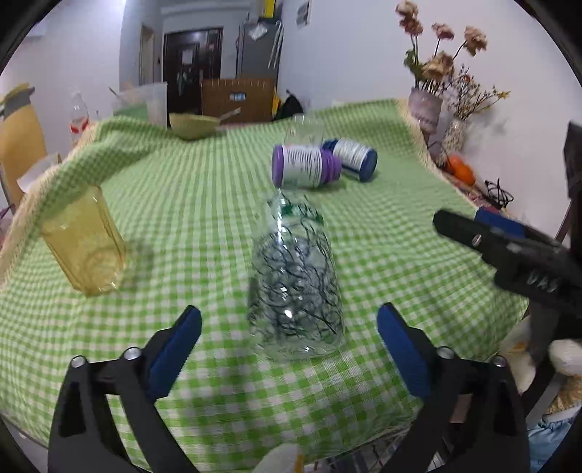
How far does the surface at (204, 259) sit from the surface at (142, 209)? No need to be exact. About 0.14 m.
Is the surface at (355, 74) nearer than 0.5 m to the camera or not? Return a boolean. False
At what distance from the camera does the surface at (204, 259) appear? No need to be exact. That's 0.21 m.
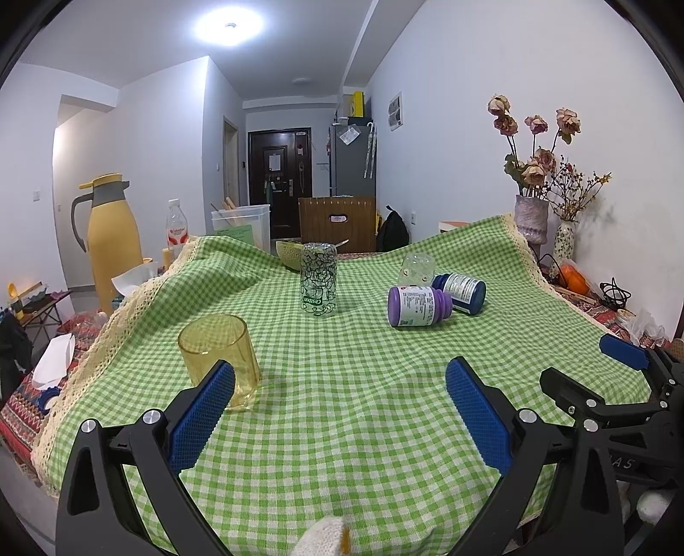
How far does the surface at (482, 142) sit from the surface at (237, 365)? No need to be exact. About 1.39 m.
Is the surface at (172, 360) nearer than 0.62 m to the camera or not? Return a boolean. True
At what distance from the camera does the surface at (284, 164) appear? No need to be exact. That's 4.44 m.
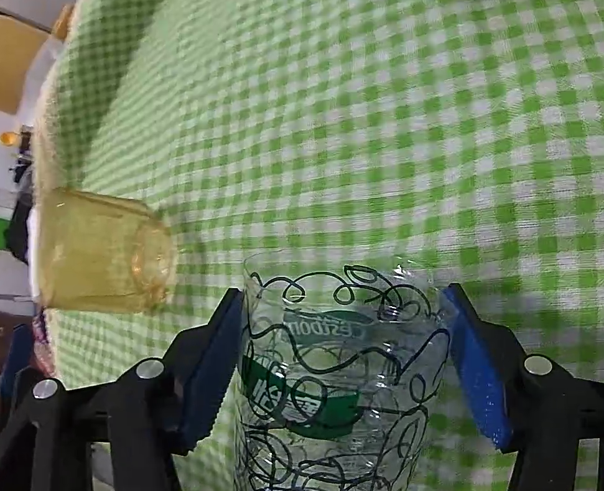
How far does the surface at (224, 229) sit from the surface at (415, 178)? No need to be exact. About 0.11 m.
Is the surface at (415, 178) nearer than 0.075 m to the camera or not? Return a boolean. False
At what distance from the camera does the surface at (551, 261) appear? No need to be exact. That's 0.11 m.
